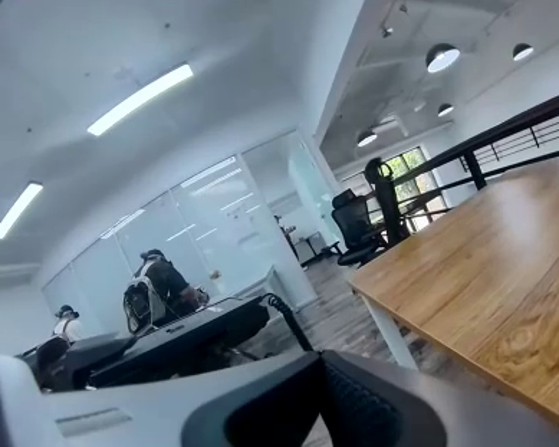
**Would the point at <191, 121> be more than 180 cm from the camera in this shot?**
Yes

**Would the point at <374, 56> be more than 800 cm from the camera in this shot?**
No

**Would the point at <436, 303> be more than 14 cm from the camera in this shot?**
Yes

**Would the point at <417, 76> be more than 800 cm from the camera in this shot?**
No

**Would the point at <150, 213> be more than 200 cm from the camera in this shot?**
Yes

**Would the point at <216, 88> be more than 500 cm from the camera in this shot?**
No

